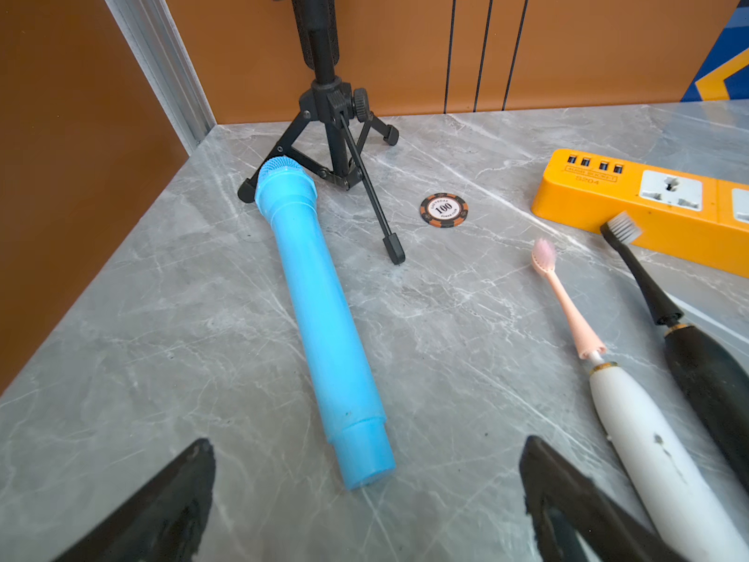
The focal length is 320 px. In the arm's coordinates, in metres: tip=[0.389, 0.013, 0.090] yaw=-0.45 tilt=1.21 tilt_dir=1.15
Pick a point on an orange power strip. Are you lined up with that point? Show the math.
Orange power strip: pixel (709, 254)
Where the gripper would land if lowered straight down: (382, 501)
Gap right in the picture: about 0.221 m
Gap up in the picture: about 0.121 m
Picture right, in the arm's axes = (cos(yaw), sin(yaw)) = (cos(-0.45), sin(-0.45)) = (0.900, -0.435)
Picture up, in the arm's axes = (-sin(yaw), cos(yaw)) = (0.435, 0.900)
Move = gap right * picture right + gap up * picture up = 0.221 * (0.900, -0.435) + 0.121 * (0.435, 0.900) = (0.252, 0.013) m
Goal = tip + move = (0.389, 0.013) + (0.252, 0.013) = (0.641, 0.026) m
Length of the move = sqrt(0.252^2 + 0.013^2) = 0.252 m
Lined up (within 0.02 m)? 0.252 >= 0.02, so no
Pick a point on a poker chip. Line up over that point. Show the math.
Poker chip: pixel (444, 210)
Where the gripper would land if lowered straight down: (382, 501)
Gap right in the picture: about 0.060 m
Gap up in the picture: about 0.193 m
Picture right, in the arm's axes = (cos(yaw), sin(yaw)) = (cos(-0.45), sin(-0.45)) = (0.900, -0.435)
Picture up, in the arm's axes = (-sin(yaw), cos(yaw)) = (0.435, 0.900)
Move = gap right * picture right + gap up * picture up = 0.060 * (0.900, -0.435) + 0.193 * (0.435, 0.900) = (0.138, 0.148) m
Goal = tip + move = (0.389, 0.013) + (0.138, 0.148) = (0.527, 0.161) m
Length of the move = sqrt(0.138^2 + 0.148^2) = 0.202 m
Lined up to begin with (within 0.02 m)? 0.202 >= 0.02, so no
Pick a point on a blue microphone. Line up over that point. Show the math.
Blue microphone: pixel (319, 311)
Where the gripper would land if lowered straight down: (382, 501)
Gap right in the picture: about -0.032 m
Gap up in the picture: about 0.080 m
Picture right, in the arm's axes = (cos(yaw), sin(yaw)) = (cos(-0.45), sin(-0.45)) = (0.900, -0.435)
Picture up, in the arm's axes = (-sin(yaw), cos(yaw)) = (0.435, 0.900)
Move = gap right * picture right + gap up * picture up = -0.032 * (0.900, -0.435) + 0.080 * (0.435, 0.900) = (0.006, 0.086) m
Goal = tip + move = (0.389, 0.013) + (0.006, 0.086) = (0.395, 0.099) m
Length of the move = sqrt(0.006^2 + 0.086^2) = 0.086 m
Lined up to begin with (within 0.02 m)? 0.086 >= 0.02, so no
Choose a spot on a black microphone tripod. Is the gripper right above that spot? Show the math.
Black microphone tripod: pixel (334, 140)
Where the gripper would land if lowered straight down: (382, 501)
Gap right in the picture: about -0.028 m
Gap up in the picture: about 0.216 m
Picture right, in the arm's axes = (cos(yaw), sin(yaw)) = (cos(-0.45), sin(-0.45)) = (0.900, -0.435)
Picture up, in the arm's axes = (-sin(yaw), cos(yaw)) = (0.435, 0.900)
Move = gap right * picture right + gap up * picture up = -0.028 * (0.900, -0.435) + 0.216 * (0.435, 0.900) = (0.069, 0.207) m
Goal = tip + move = (0.389, 0.013) + (0.069, 0.207) = (0.458, 0.220) m
Length of the move = sqrt(0.069^2 + 0.207^2) = 0.218 m
Lined up (within 0.02 m)? 0.218 >= 0.02, so no
